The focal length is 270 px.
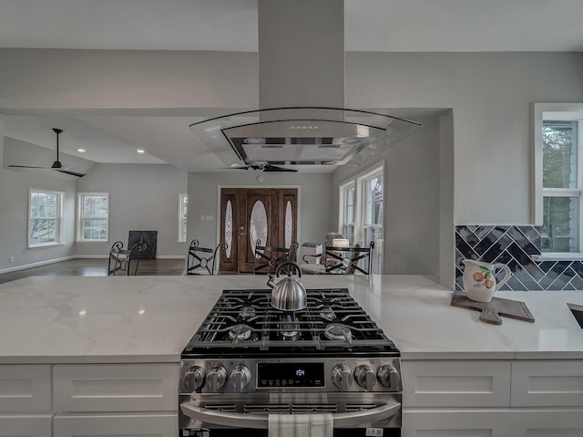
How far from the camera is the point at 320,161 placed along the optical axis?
1494 millimetres

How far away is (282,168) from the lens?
2.36m

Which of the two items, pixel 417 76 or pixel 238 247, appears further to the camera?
pixel 238 247

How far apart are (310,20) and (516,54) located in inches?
58.2

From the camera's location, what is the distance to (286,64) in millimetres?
1079

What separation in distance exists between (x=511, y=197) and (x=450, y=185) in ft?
1.18

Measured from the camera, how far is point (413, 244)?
225cm

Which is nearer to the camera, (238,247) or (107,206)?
(238,247)

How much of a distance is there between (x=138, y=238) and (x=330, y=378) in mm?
8110

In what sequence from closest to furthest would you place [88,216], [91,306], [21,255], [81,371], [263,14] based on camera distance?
[81,371], [263,14], [91,306], [21,255], [88,216]

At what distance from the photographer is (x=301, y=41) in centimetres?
109

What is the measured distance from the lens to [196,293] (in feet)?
5.13

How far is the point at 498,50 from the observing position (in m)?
1.68

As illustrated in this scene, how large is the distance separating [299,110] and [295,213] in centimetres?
557

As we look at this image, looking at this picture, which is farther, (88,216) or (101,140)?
(88,216)

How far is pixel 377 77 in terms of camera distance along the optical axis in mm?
1732

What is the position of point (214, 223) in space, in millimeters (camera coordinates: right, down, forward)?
(-1817, 108, 6398)

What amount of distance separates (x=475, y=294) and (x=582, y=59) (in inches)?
63.9

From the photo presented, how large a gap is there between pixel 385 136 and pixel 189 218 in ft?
19.3

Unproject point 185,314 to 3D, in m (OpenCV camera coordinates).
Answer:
(-0.49, 0.44, 1.24)

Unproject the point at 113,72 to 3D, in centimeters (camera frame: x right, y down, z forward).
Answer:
(-112, -92, 171)

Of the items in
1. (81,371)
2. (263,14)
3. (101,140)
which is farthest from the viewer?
(101,140)

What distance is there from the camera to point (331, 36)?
1096 millimetres
